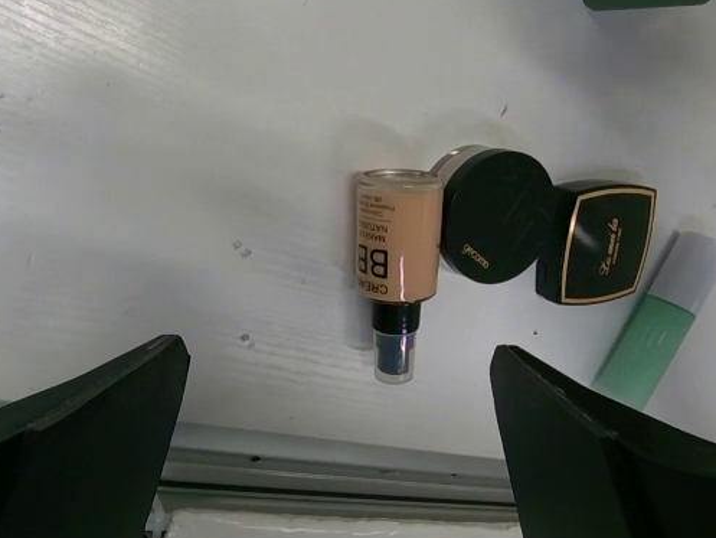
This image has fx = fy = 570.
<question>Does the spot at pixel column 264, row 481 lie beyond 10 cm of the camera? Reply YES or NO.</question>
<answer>YES</answer>
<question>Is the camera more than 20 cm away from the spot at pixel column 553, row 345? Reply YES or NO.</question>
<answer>YES</answer>
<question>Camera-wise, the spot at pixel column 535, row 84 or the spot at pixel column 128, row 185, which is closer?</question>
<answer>the spot at pixel column 128, row 185</answer>
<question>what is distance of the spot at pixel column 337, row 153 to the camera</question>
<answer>roughly 24.3 cm</answer>
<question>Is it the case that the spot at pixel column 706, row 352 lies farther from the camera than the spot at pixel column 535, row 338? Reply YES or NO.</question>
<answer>YES</answer>
